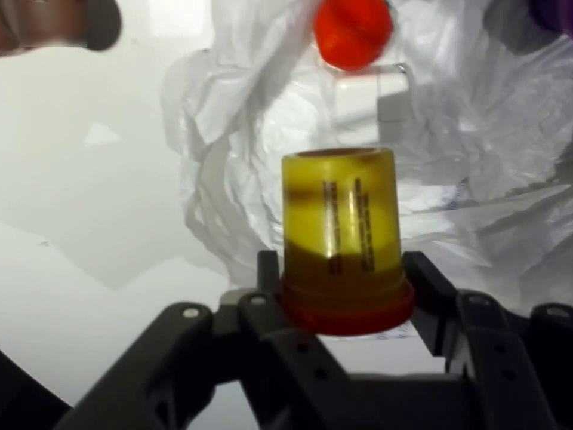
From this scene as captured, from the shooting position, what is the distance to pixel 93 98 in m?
0.327

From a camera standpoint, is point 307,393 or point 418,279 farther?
point 418,279

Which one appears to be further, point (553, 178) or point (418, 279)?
point (553, 178)

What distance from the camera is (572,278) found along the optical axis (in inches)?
12.80

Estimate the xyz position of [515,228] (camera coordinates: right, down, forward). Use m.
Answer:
(0.161, 0.010, 0.318)

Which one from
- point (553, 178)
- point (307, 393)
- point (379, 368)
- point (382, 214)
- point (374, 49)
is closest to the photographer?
point (307, 393)

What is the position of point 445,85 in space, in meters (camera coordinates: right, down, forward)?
(0.100, -0.082, 0.285)

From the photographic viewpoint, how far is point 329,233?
5.21 inches

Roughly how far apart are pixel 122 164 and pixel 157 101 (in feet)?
0.219

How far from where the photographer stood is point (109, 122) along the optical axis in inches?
13.22

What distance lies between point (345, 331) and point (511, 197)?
0.779ft

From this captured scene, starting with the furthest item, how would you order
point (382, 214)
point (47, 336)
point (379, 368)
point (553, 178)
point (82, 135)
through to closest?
point (47, 336) → point (379, 368) → point (82, 135) → point (553, 178) → point (382, 214)

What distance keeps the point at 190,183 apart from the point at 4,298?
0.342 m

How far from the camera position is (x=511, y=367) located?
92 mm

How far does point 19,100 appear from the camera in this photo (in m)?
0.337

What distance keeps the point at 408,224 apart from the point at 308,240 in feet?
0.709

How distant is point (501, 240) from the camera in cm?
32.1

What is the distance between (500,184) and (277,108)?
0.538 feet

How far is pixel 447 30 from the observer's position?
26.8 cm

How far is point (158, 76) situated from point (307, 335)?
0.265 m

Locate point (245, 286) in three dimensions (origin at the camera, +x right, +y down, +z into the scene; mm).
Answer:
(-29, 49, 299)

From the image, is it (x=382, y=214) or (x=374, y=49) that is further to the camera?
(x=374, y=49)

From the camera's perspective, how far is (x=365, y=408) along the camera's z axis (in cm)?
7.7
